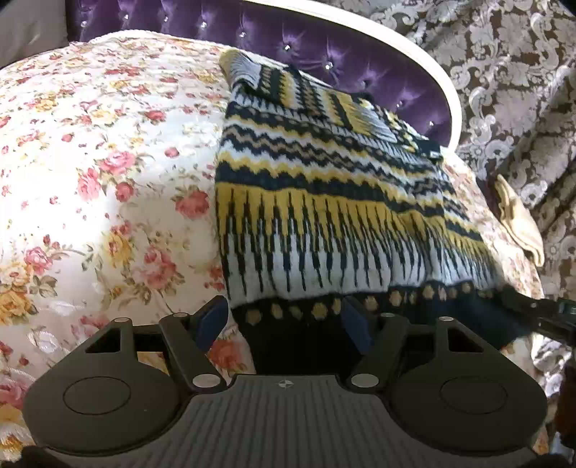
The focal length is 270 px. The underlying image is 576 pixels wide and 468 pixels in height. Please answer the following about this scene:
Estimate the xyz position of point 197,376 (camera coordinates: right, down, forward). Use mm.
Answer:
(-23, 36, 62)

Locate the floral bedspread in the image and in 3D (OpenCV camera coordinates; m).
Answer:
(108, 162), at (-0.135, -0.060, 0.167)

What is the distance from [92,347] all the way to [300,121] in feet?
1.016

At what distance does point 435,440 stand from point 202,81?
0.390 meters

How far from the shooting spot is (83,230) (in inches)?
5.59

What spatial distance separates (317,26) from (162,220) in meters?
0.513

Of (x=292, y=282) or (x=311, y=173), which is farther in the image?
(x=311, y=173)

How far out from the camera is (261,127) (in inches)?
10.08

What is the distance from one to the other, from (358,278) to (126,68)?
1.245 feet

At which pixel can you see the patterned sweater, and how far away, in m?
[324, 202], 0.215 m

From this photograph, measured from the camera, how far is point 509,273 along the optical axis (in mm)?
325

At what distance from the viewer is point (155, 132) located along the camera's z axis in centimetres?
20.1

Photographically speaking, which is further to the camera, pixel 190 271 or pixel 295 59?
pixel 295 59

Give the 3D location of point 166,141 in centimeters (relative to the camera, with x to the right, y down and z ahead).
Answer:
(-9.9, -8.4, 20.0)

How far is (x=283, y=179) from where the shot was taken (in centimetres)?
21.4

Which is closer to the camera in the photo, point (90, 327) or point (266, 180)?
point (90, 327)

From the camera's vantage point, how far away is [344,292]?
0.599 feet

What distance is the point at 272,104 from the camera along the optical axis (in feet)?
0.995

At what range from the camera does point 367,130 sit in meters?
0.365
